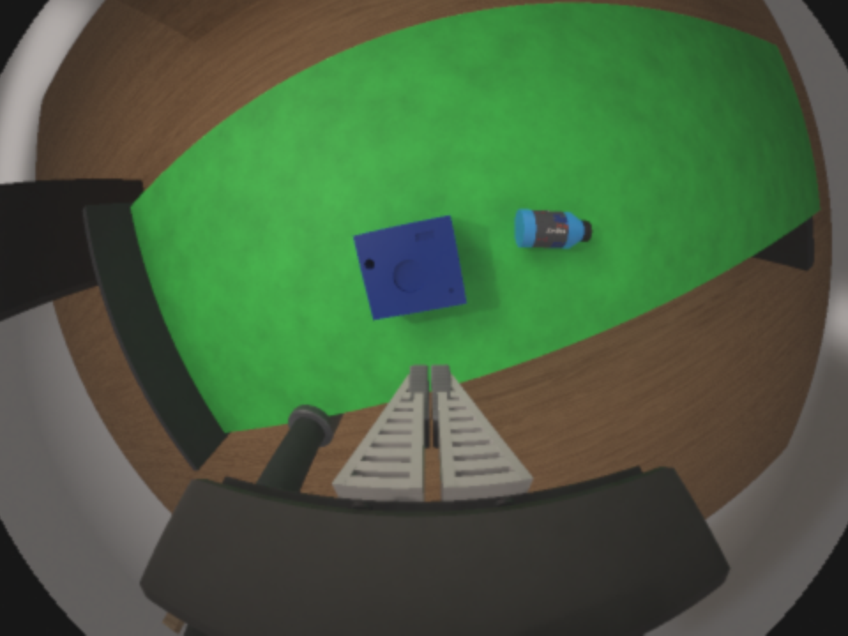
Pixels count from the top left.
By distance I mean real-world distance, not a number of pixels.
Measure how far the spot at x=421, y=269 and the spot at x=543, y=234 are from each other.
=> 6.2 inches.
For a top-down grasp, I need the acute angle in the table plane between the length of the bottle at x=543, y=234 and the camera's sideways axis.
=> 2°.
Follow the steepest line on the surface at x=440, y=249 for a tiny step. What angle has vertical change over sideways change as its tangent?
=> 0°.
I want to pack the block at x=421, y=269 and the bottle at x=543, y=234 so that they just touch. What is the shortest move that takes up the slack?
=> 3.3 inches.
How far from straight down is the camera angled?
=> 19°.
